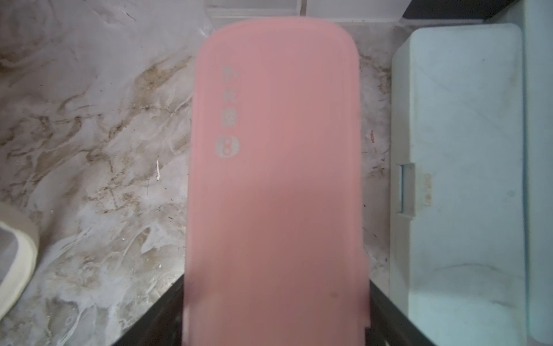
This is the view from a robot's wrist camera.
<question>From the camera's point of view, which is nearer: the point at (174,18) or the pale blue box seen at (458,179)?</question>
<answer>The nearer one is the pale blue box seen at (458,179).</answer>
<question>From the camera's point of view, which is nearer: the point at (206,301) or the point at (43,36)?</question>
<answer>The nearer one is the point at (206,301).</answer>
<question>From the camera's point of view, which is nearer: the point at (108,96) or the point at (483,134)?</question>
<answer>The nearer one is the point at (483,134).</answer>
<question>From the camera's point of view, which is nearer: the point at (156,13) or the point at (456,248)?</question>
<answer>The nearer one is the point at (456,248).</answer>
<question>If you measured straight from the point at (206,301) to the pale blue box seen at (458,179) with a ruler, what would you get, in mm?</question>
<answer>Around 150 millimeters.</answer>
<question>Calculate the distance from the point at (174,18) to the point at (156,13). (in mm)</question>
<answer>roughly 18 millimeters</answer>
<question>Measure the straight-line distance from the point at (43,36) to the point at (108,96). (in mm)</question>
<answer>Roughly 92 millimeters in a straight line.</answer>
